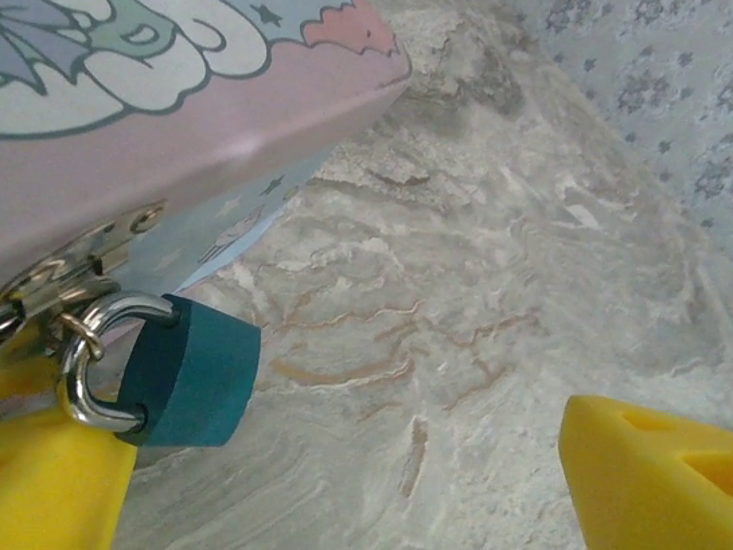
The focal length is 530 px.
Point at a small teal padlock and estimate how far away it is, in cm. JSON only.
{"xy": [190, 374], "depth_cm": 8.2}
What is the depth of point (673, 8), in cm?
50.8
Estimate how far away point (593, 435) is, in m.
0.081
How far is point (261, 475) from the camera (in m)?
0.122
